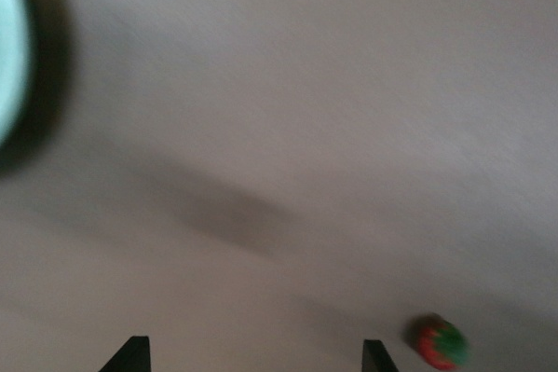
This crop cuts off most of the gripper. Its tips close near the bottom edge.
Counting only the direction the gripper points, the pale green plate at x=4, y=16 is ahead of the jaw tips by 0.044 metres.
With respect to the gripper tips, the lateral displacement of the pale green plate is 0.138 metres left.
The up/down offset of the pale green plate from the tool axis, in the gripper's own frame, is 0.170 metres up.
